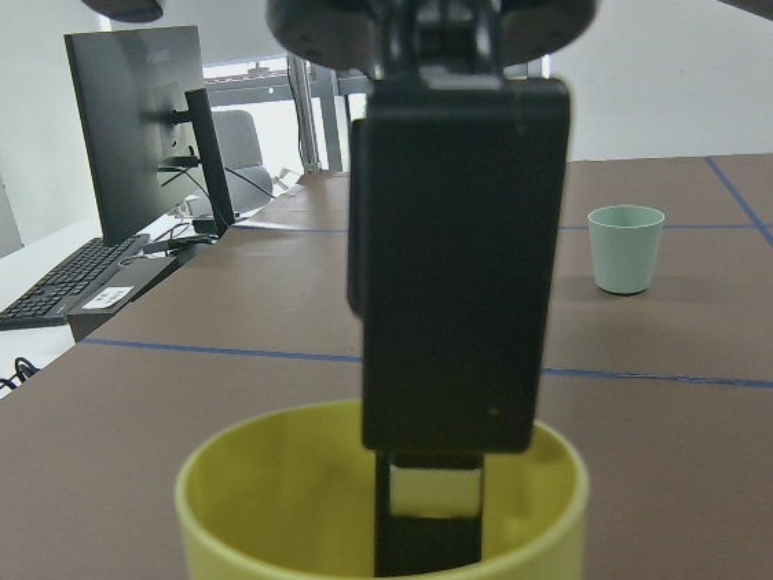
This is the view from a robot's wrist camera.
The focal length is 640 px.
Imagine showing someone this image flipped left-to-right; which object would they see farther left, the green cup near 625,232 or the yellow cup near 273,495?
The green cup

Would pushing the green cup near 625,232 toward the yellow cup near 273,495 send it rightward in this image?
No

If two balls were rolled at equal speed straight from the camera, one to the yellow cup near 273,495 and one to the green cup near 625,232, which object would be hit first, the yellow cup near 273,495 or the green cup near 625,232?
The yellow cup

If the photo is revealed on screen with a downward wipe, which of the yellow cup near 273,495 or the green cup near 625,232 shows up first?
The green cup

